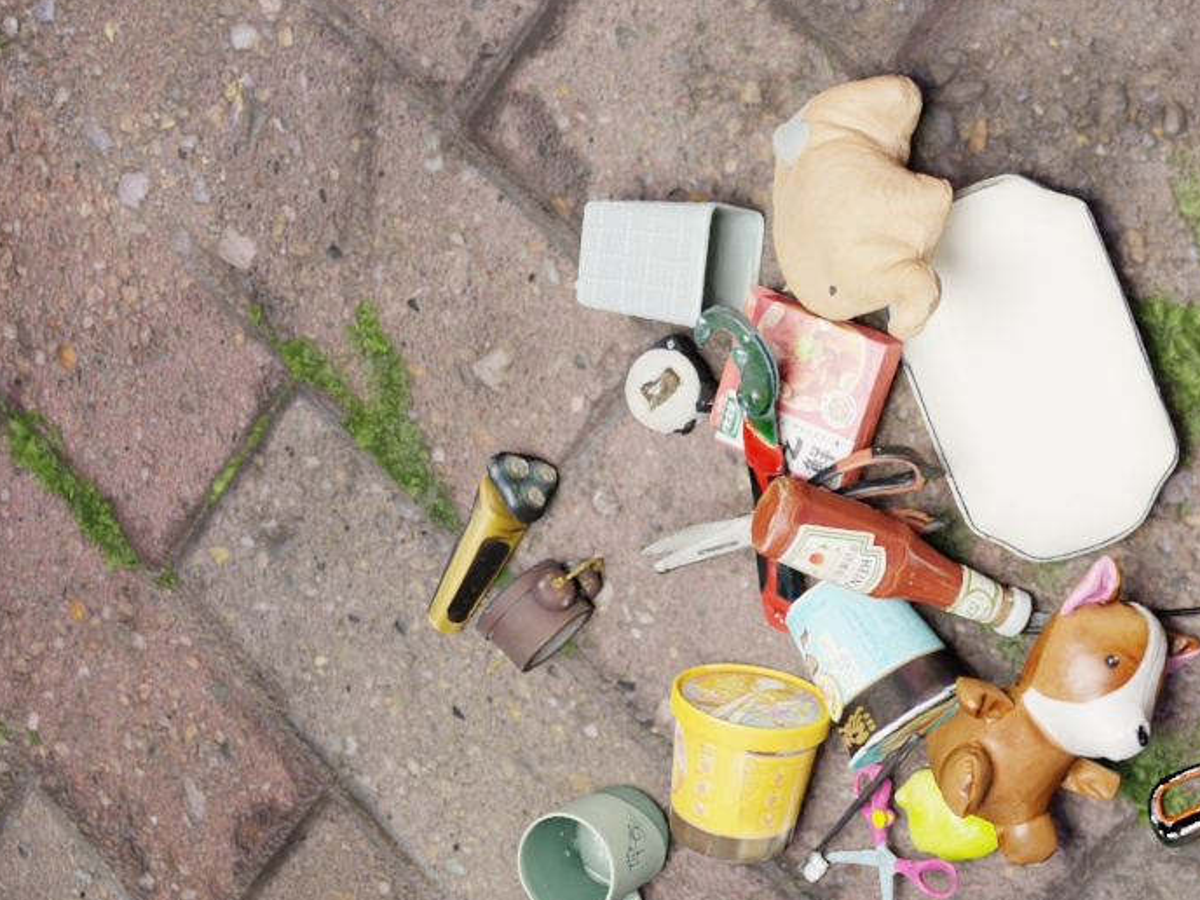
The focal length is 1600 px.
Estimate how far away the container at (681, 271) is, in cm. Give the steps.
Edges: (578, 260), (761, 260)
Actual size ≈ 13.5 cm
Size in the image = 761 - 578 = 183 px
Distance from the camera = focal length · actual size / size in the image = 1600 · 13.5 / 183 = 118.0 cm
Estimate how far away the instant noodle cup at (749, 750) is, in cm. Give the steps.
Edges: (749, 665), (749, 862)
Actual size ≈ 14.6 cm
Size in the image = 862 - 665 = 197 px
Distance from the camera = focal length · actual size / size in the image = 1600 · 14.6 / 197 = 118.6 cm
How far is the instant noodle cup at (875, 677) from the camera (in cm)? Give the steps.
Edges: (812, 587), (887, 760)
Actual size ≈ 13.5 cm
Size in the image = √((887 - 812)² + (760 - 587)²) = 189 px
Distance from the camera = focal length · actual size / size in the image = 1600 · 13.5 / 189 = 114.3 cm
